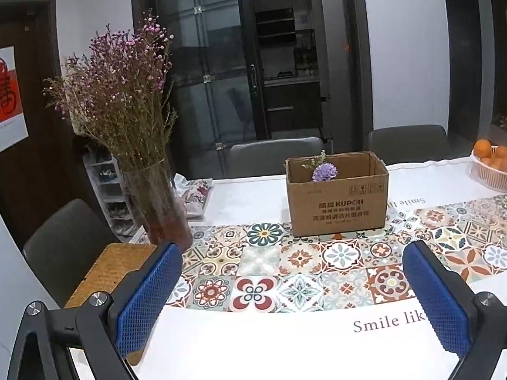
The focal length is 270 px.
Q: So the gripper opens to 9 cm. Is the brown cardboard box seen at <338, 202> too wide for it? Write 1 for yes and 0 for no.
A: 1
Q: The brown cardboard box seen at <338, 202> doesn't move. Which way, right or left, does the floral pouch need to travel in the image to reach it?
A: right
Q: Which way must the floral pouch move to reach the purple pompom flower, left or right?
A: right
